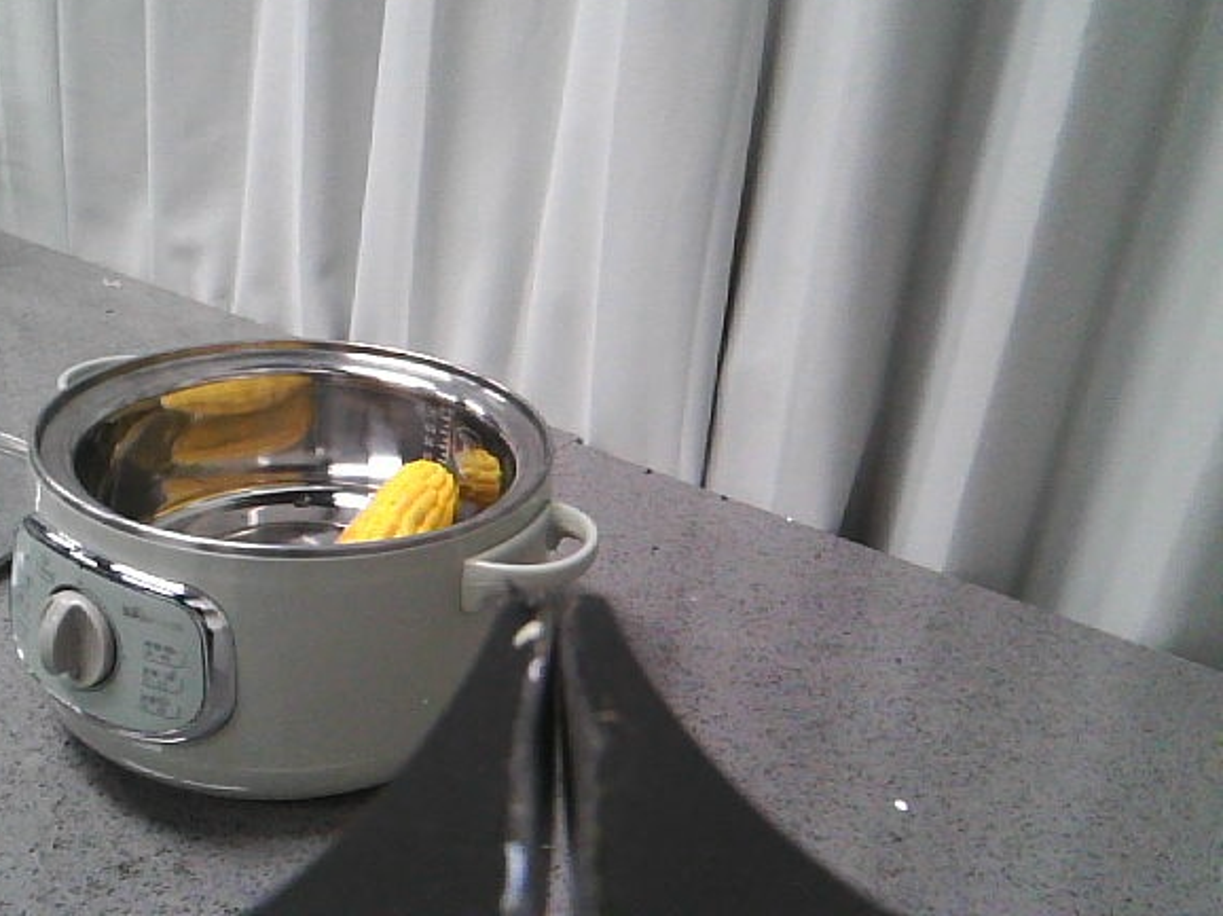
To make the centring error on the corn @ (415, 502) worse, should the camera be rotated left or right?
Right
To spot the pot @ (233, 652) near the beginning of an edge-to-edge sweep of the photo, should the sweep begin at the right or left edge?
Left
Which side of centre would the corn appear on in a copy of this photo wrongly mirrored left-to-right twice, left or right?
Left
